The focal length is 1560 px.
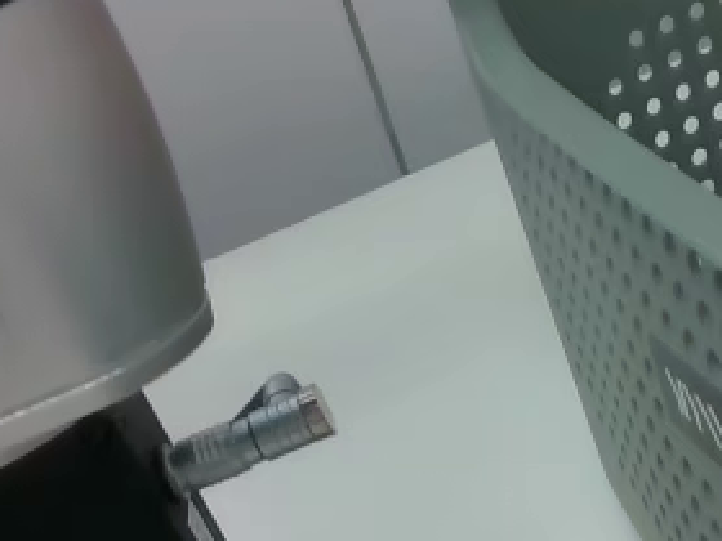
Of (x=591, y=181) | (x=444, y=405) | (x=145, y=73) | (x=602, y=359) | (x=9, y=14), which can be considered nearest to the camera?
(x=9, y=14)

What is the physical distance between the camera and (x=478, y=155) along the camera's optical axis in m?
0.716

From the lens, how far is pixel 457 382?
0.543 meters

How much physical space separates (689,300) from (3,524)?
12.2 cm

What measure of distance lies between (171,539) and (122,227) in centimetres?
5.5

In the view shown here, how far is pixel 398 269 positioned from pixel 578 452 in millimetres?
176

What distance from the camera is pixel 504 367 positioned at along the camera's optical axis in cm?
54.3

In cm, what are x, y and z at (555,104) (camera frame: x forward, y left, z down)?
(30.5, -3.8, -3.2)

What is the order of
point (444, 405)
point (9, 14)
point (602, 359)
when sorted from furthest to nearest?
point (444, 405) > point (602, 359) > point (9, 14)

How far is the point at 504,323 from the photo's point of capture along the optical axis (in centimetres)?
56.9

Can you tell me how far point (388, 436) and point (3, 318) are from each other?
33.1 cm

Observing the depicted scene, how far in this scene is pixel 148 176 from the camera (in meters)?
0.213

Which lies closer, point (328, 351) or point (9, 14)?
point (9, 14)

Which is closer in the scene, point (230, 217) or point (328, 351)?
point (328, 351)

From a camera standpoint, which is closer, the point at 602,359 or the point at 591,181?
the point at 591,181

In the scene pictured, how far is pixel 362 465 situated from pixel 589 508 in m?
0.092

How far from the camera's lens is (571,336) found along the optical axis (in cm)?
40.0

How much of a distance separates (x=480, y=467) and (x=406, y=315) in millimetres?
118

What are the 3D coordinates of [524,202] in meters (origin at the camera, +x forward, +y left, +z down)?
(0.385, -0.040, -0.017)

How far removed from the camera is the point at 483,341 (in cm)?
56.3

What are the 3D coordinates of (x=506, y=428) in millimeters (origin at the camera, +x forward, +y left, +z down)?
(508, -47, 52)

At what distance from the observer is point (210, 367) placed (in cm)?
61.6

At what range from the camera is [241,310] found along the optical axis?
65.2 cm
